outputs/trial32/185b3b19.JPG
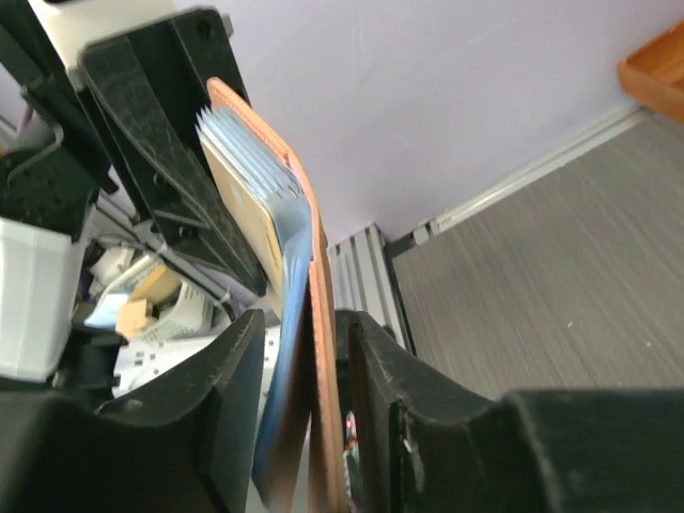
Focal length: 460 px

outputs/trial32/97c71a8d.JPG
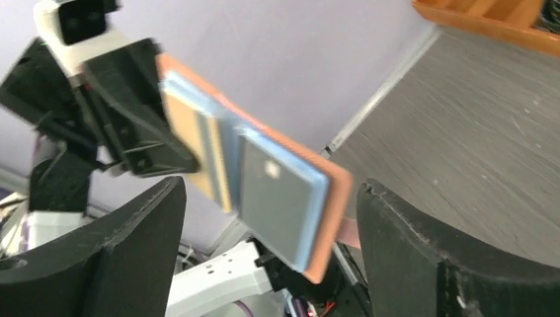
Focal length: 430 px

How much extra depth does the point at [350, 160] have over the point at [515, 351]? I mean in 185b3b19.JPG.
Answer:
I'd say 19 centimeters.
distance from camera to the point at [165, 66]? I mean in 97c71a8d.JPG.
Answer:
The point at [165, 66] sits about 28 centimeters away.
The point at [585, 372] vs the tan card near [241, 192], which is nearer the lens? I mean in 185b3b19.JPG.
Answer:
The tan card near [241, 192] sits closer.
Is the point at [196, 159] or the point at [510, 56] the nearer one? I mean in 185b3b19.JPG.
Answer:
That's the point at [196, 159].
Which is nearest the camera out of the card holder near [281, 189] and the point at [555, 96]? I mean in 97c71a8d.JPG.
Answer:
Closer: the card holder near [281, 189]
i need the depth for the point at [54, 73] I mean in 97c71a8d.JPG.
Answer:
The camera is 38 centimeters from the point at [54, 73].
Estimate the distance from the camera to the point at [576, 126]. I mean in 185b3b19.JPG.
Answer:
Its depth is about 69 centimeters.
